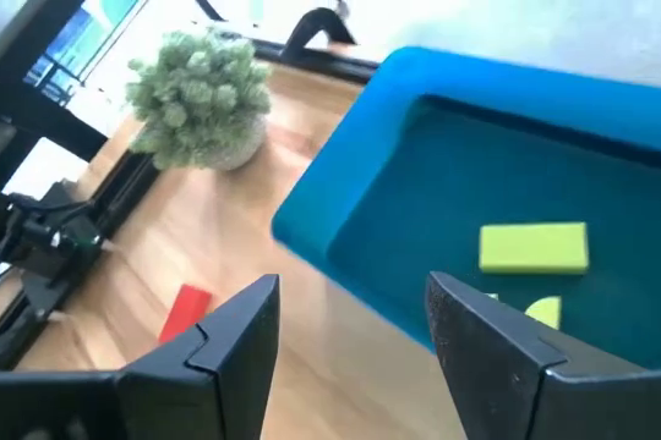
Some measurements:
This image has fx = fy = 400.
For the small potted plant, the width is 13.1cm.
